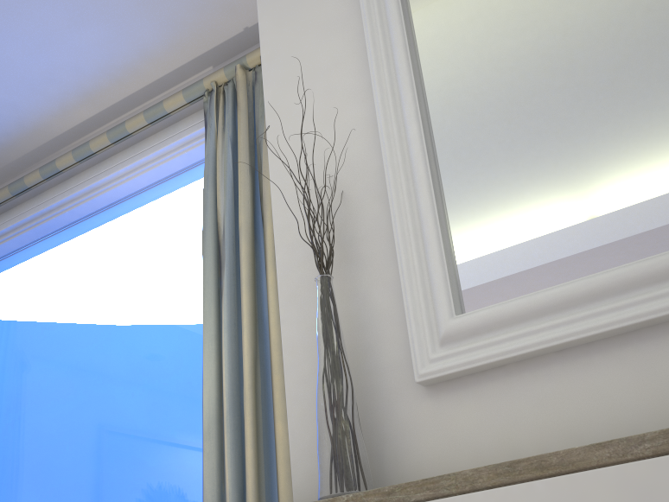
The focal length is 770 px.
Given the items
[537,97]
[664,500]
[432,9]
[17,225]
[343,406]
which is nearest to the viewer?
[664,500]

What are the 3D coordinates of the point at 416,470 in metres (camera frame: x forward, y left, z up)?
(1.08, -0.12, -0.31)

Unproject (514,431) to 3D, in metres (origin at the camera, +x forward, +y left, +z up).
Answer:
(1.02, -0.24, -0.24)

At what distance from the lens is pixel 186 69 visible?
2.27 metres

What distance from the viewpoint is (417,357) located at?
110 centimetres

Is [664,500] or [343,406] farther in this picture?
[343,406]

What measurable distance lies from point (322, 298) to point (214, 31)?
47.7 inches

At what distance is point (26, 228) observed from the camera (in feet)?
8.39

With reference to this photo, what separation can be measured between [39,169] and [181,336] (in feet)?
2.60

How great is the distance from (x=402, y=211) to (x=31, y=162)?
5.90ft

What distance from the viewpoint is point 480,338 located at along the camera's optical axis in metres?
1.07

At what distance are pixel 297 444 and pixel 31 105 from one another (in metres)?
1.61

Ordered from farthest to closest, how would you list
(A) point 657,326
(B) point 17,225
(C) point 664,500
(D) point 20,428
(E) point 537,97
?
1. (B) point 17,225
2. (D) point 20,428
3. (E) point 537,97
4. (A) point 657,326
5. (C) point 664,500

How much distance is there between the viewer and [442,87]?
1.27 metres

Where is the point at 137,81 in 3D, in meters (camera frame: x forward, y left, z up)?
(2.29, 0.58, 0.50)

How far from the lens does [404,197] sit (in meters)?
1.22

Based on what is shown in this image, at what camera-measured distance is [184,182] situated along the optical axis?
2.29 m

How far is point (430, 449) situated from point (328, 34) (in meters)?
0.82

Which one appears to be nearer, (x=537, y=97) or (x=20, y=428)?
(x=537, y=97)

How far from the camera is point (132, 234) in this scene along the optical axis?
2.34 m

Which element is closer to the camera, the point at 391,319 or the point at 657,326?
the point at 657,326

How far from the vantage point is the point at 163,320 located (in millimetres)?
2142

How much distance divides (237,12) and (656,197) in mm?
1393
